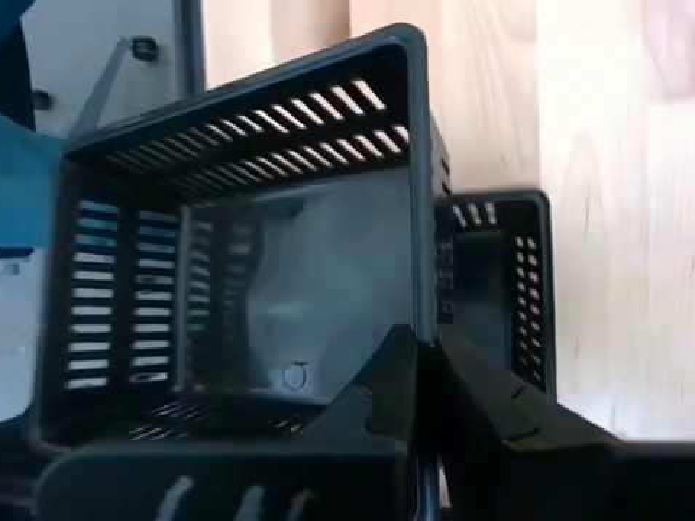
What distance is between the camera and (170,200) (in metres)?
0.213

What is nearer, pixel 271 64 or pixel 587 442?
pixel 587 442

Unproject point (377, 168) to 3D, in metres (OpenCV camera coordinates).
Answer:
(0.011, -0.033, 0.170)

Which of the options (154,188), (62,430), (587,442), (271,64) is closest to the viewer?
(587,442)

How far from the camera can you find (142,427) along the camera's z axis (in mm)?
172

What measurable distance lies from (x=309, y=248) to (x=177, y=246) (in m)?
0.068

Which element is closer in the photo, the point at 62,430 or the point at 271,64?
the point at 62,430

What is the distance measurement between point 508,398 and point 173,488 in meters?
0.049

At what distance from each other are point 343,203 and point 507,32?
13.1cm

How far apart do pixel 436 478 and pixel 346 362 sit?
8.3 cm

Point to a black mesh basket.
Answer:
(242, 261)

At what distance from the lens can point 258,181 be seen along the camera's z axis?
0.191 m

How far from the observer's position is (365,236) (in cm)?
17.3

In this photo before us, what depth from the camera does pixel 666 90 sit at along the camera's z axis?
0.206 meters

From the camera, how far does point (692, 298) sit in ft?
0.675

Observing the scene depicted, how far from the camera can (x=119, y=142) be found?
0.552 feet

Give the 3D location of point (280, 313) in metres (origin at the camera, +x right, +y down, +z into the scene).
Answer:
(-0.026, 0.021, 0.188)

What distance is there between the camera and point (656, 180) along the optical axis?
20.9 centimetres
